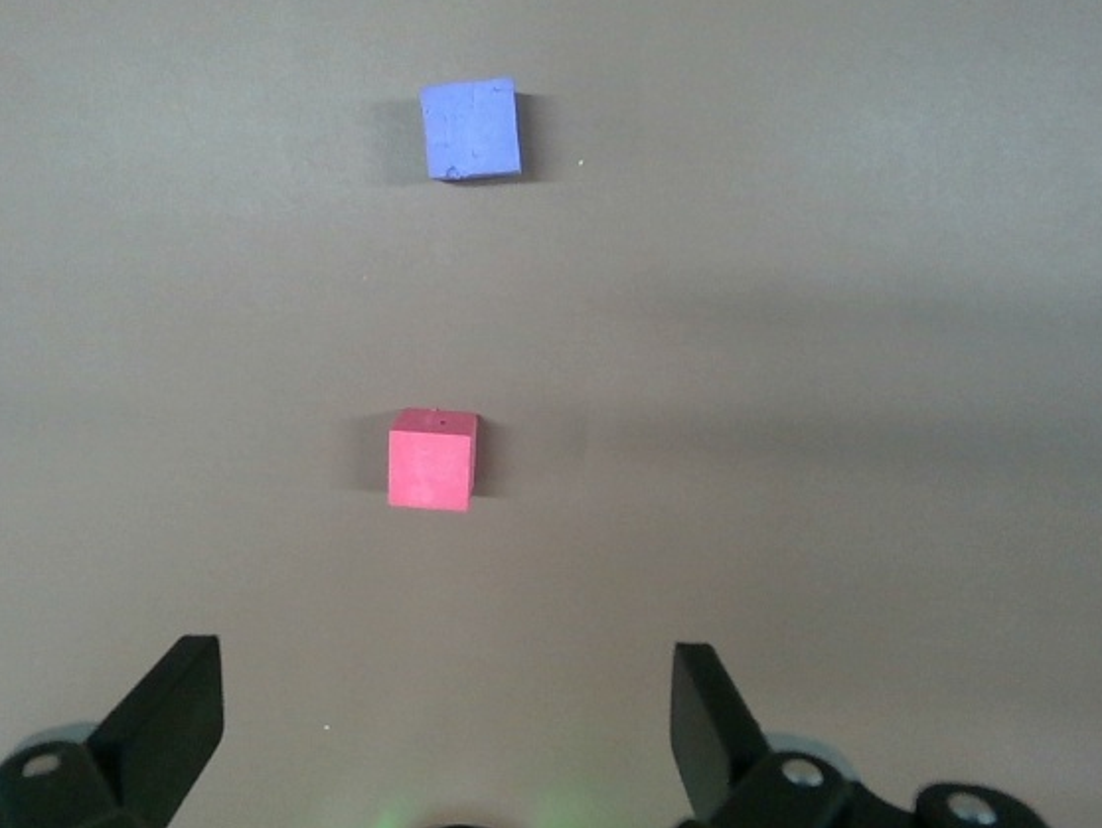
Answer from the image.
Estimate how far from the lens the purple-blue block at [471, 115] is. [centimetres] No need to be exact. 50
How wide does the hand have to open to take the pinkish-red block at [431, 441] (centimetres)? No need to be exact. 6
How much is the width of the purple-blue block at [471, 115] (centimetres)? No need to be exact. 6
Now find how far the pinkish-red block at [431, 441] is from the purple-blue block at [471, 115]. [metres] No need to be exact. 0.23
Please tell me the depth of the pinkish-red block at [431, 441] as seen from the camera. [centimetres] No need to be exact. 56
